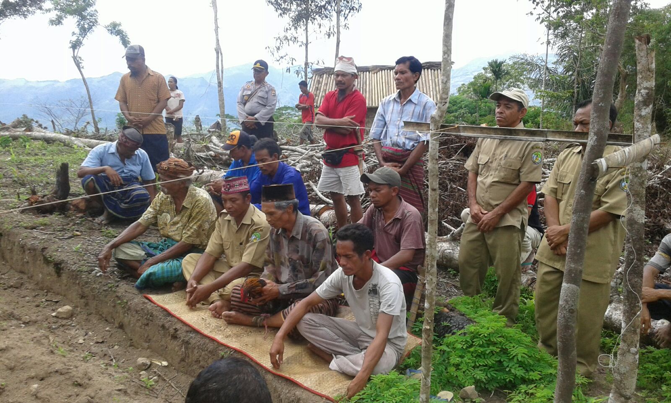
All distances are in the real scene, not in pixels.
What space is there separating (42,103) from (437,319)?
17.7 m

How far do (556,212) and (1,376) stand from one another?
4.08 metres

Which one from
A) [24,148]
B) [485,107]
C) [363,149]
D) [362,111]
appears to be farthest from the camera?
[485,107]

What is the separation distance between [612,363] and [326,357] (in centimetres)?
184

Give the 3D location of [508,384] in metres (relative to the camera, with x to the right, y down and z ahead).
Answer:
(1.15, 1.22, 3.18)

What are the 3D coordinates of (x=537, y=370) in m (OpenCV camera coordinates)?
(1.34, 1.12, 3.17)

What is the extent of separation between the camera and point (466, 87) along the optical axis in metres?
20.6

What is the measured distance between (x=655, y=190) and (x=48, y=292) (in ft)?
24.4

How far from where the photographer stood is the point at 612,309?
4.22 metres

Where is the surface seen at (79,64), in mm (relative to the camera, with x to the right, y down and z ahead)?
(-9941, -5325, 18547)

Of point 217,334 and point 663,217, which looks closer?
point 217,334

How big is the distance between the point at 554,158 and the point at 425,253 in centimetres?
452

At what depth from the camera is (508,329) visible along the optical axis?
11.4 feet

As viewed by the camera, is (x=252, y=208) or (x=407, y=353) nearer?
(x=407, y=353)

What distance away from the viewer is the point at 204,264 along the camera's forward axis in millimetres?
4488

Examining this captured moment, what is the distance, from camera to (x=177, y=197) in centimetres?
481

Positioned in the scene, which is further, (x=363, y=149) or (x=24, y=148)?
(x=24, y=148)

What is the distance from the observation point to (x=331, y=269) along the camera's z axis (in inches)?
157

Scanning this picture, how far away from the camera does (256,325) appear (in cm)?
403

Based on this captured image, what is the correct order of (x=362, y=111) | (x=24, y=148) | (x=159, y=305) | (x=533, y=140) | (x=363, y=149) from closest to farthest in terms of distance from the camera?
(x=533, y=140) → (x=159, y=305) → (x=362, y=111) → (x=363, y=149) → (x=24, y=148)

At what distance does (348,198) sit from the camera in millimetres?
5539

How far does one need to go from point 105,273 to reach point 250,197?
1.74 meters

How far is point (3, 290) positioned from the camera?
16.8 ft
